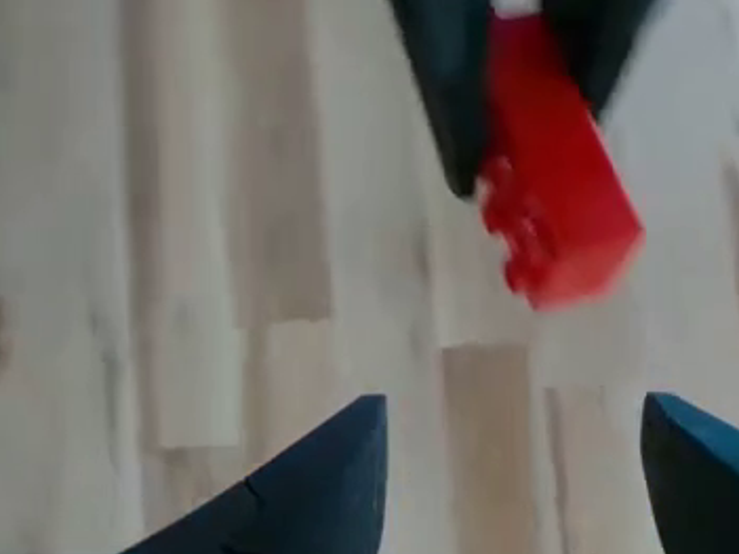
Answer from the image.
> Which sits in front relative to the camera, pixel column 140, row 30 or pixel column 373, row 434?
pixel column 373, row 434
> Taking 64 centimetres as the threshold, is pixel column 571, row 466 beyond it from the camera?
no
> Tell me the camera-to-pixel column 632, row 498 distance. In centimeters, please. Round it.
about 28 centimetres
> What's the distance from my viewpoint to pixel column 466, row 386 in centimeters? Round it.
about 29 centimetres
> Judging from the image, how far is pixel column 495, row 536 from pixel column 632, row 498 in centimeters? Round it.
about 6 centimetres
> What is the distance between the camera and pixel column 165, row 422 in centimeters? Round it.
about 30 centimetres
